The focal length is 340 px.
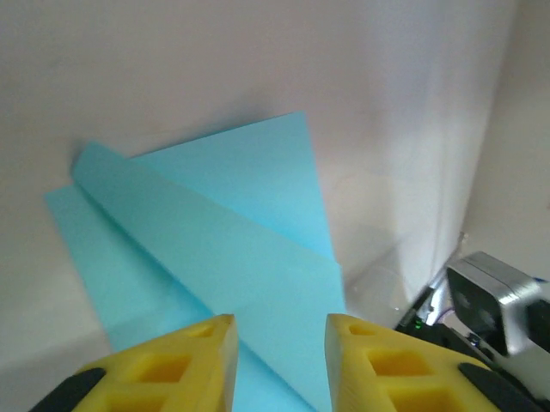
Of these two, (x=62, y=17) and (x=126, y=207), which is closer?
(x=62, y=17)

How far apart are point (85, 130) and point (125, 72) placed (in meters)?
0.020

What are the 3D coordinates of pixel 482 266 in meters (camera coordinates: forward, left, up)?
(0.184, -0.113, -0.033)

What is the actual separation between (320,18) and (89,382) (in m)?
0.162

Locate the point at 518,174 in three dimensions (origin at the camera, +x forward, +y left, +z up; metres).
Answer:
(0.578, -0.420, 0.053)

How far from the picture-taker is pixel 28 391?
0.099m

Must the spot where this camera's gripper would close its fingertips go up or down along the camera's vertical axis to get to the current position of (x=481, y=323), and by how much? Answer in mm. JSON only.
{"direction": "down", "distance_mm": 31}

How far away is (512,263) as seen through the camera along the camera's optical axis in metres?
0.629

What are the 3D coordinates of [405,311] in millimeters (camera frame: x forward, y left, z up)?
(442, -171, -139)

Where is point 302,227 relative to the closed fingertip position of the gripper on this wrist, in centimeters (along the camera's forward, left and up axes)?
(9.7, -1.3, 2.2)

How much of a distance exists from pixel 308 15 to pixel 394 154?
5.95 inches

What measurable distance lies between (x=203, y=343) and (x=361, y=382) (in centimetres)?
3.4

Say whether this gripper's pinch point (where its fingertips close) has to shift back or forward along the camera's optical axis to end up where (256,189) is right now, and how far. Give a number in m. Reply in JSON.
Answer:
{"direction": "forward", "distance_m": 0.059}

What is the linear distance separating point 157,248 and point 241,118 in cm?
5.9

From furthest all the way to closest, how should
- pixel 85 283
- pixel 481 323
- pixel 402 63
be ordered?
pixel 402 63 > pixel 481 323 > pixel 85 283

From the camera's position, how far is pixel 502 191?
60.2 centimetres

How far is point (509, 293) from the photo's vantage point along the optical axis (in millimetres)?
162

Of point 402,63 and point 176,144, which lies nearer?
point 176,144

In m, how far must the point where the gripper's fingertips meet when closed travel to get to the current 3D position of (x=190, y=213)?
0.054

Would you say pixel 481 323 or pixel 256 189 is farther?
pixel 481 323

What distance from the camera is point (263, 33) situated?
13.2 centimetres

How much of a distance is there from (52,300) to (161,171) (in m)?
0.050

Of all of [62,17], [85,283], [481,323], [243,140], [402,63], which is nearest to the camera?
[62,17]

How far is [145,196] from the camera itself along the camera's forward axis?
0.357 feet

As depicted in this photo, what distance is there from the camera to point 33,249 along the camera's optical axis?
9.1 centimetres

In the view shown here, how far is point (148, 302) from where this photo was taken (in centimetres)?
12.4

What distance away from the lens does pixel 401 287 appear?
394mm
